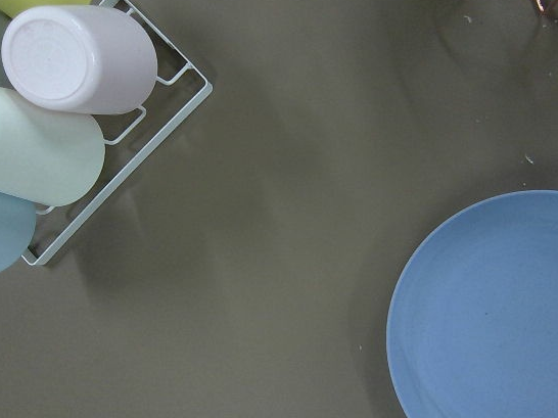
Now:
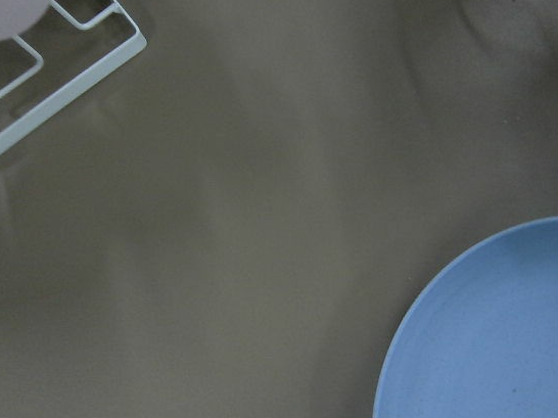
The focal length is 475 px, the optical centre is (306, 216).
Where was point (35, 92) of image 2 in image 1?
[142, 132]
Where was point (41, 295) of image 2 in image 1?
[166, 269]
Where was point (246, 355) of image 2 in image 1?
[302, 299]
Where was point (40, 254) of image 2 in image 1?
[161, 243]
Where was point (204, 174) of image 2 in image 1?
[263, 179]
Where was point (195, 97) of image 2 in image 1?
[251, 125]
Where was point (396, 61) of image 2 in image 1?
[392, 83]
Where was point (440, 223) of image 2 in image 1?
[431, 200]
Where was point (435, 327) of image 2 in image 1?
[428, 274]
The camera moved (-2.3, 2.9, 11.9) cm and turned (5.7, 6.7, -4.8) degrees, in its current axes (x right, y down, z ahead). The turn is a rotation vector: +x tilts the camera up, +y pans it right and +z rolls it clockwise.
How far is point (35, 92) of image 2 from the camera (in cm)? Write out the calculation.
In image 1: (142, 132)
Lens distortion: small
With the camera's turn undone = (142, 132) rotated by (-5.7, -6.7, 4.8) degrees = (86, 161)
Parallax in y = 161 - 92 = 69 px
Pixels from centre = 161 - 216 = -55 px
Depth = (focal length · move down - pixels from centre · move ahead) / parallax = (475 · 2.9 - (-55) · 11.9) / 69 = (1377.5 - (-654.5)) / 69 = 2032 / 69 = 29.4 cm
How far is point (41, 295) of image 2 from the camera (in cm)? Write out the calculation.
In image 1: (166, 269)
Lens distortion: small
With the camera's turn undone = (166, 269) rotated by (-5.7, -6.7, 4.8) degrees = (94, 306)
Parallax in x = 94 - 41 = 53 px
Pixels from centre = 94 - 306 = -212 px
Depth = (focal length · move right - pixels from centre · move ahead) / parallax = (475 · (-2.3) - (-212) · 11.9) / 53 = (-1092.5 - (-2522.8)) / 53 = 1430.3 / 53 = 27.0 cm
